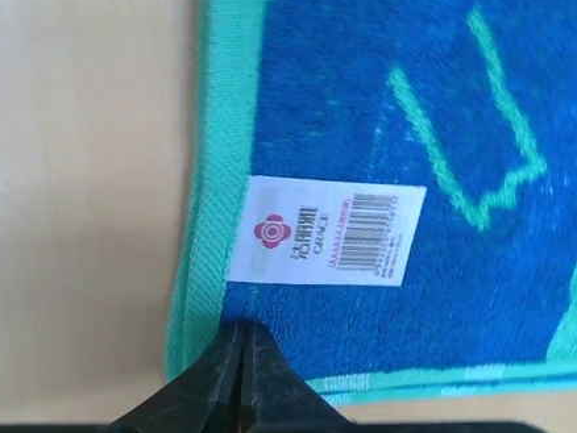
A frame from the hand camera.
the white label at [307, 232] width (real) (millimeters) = 29
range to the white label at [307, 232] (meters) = 0.139
